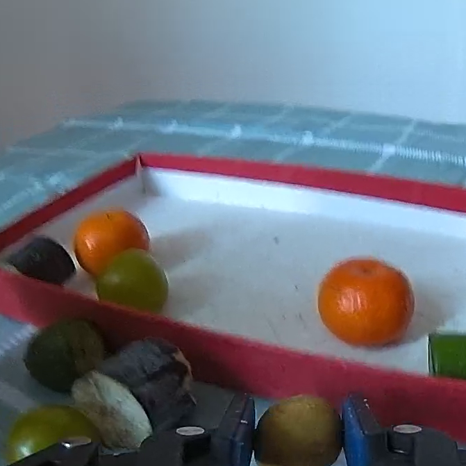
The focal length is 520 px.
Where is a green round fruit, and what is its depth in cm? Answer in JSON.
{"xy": [134, 281], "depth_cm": 23.7}
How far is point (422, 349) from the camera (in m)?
0.236
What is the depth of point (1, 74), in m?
0.929
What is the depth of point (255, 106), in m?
0.711
